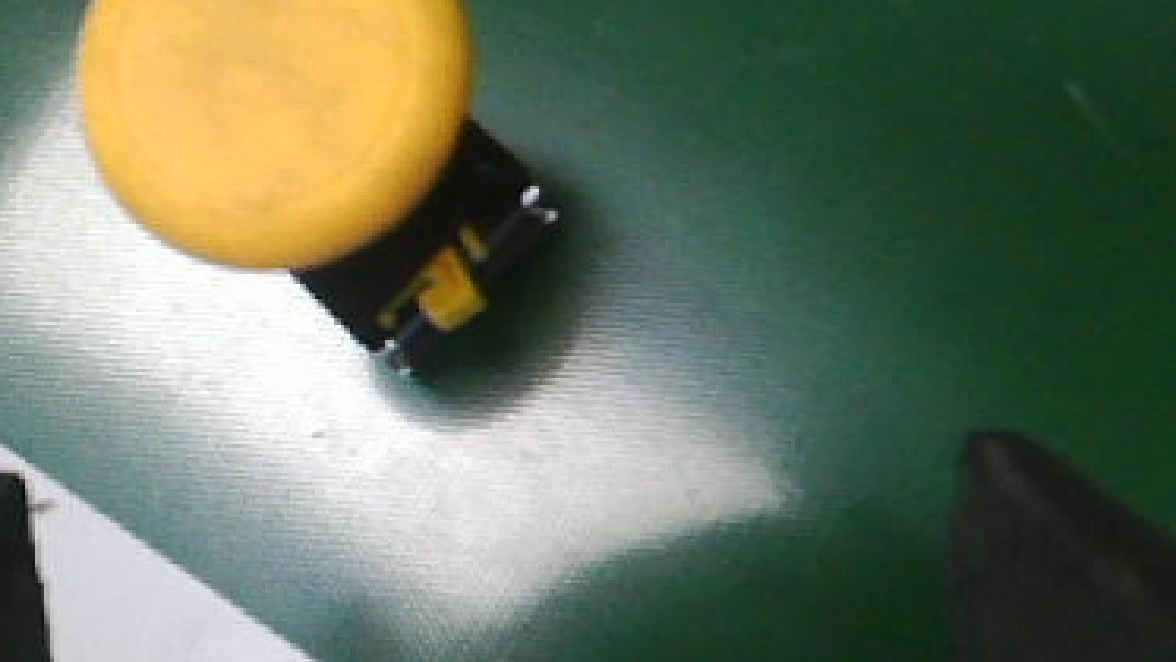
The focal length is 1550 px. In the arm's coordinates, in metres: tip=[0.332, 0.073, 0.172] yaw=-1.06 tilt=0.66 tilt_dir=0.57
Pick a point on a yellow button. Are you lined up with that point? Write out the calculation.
Yellow button: pixel (272, 77)
Spot straight below the gripper: (545, 601)
Offset right in the picture ≈ -0.022 m
Offset up in the picture ≈ 0.044 m
Picture right, in the arm's axes = (cos(yaw), sin(yaw)) = (cos(-1.06), sin(-1.06)) = (0.489, -0.872)
Picture up, in the arm's axes = (-sin(yaw), cos(yaw)) = (0.872, 0.489)
Move = offset right * picture right + offset up * picture up = -0.022 * (0.489, -0.872) + 0.044 * (0.872, 0.489) = (0.028, 0.041) m
Goal = tip + move = (0.332, 0.073) + (0.028, 0.041) = (0.360, 0.114) m
Length of the move = sqrt(0.028^2 + 0.041^2) = 0.050 m
Lined up (within 0.02 m)? 0.050 >= 0.02, so no
